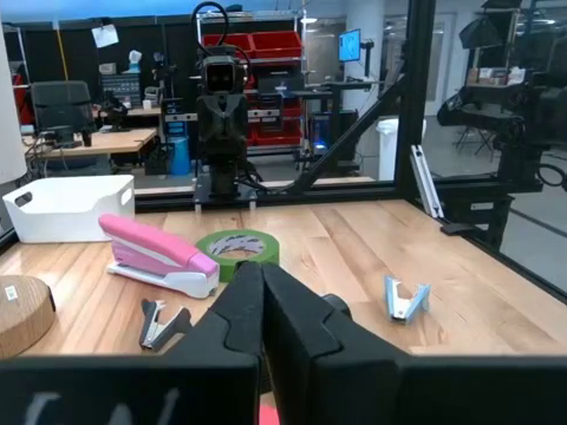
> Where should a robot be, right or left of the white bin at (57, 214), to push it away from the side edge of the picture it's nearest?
left
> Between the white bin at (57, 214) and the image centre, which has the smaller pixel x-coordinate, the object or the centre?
the object
